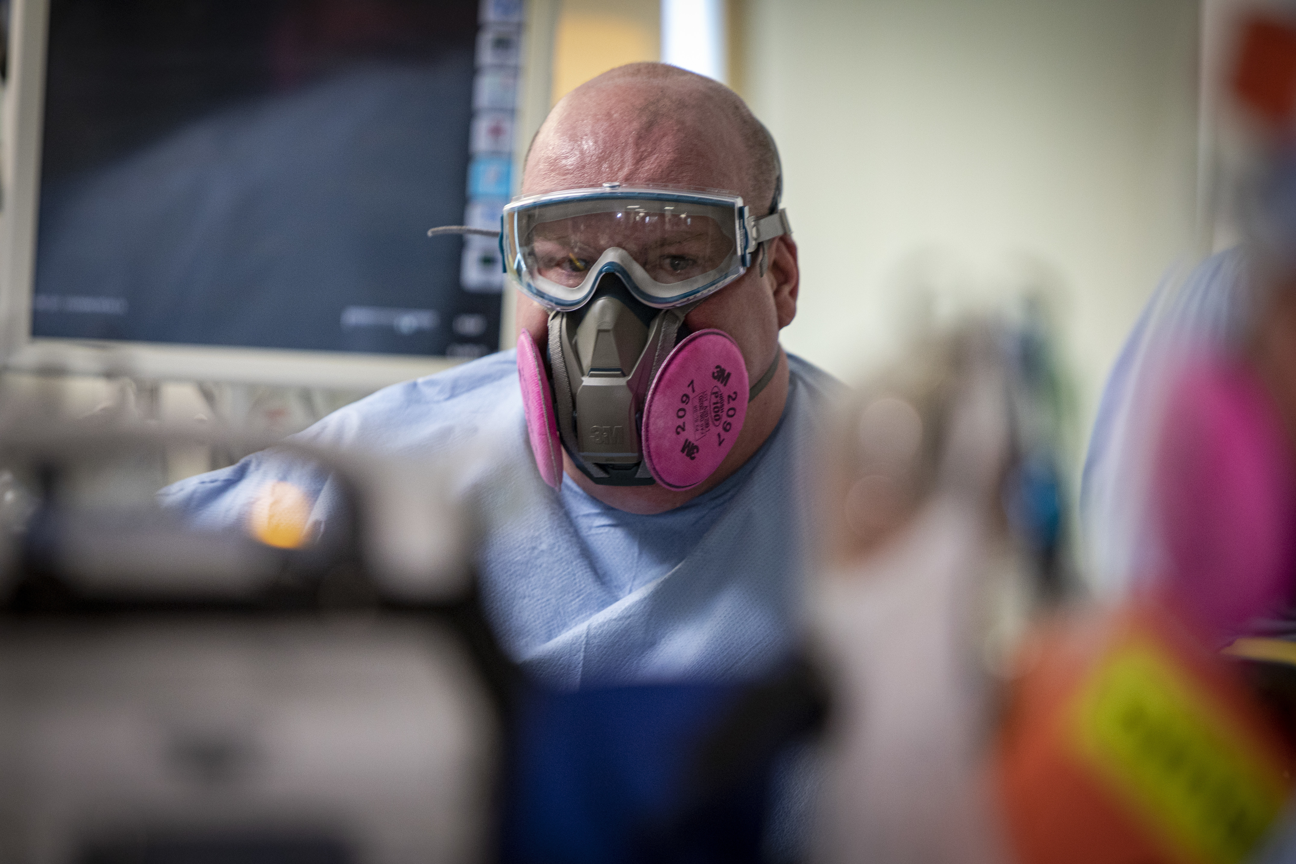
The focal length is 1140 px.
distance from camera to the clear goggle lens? 730 millimeters.
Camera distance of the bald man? 743 millimeters.
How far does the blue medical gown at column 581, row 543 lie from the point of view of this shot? 759 millimeters.
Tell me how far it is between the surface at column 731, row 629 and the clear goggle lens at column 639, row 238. 252 millimeters.
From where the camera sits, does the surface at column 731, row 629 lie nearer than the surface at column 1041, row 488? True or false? False.
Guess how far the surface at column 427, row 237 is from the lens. 1079 millimeters.
